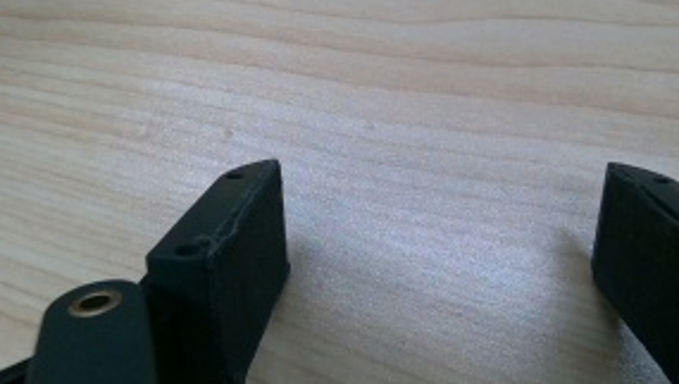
Depth of point (384, 56) from the viewer? Answer: approximately 5.2 in
Which is farther from the spot the photo was taken from, point (658, 287) or point (146, 153)? Answer: point (146, 153)
Give the 3D distance separating point (8, 265) and point (163, 146). Answer: approximately 1.5 in
From where this photo was taken, how far away is point (8, 265)? Answer: approximately 4.5 in
